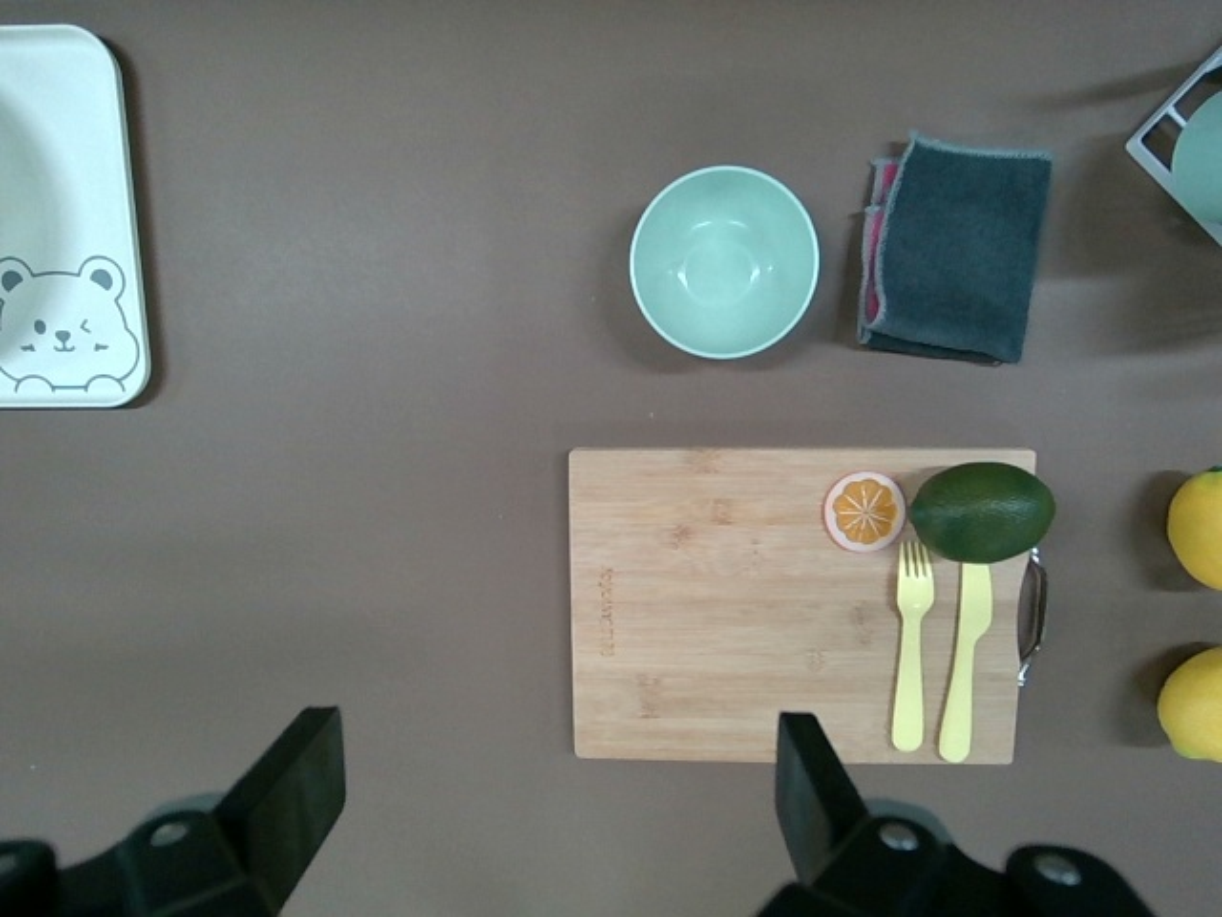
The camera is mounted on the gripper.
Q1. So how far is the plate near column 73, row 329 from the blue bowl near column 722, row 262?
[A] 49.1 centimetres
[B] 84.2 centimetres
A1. A

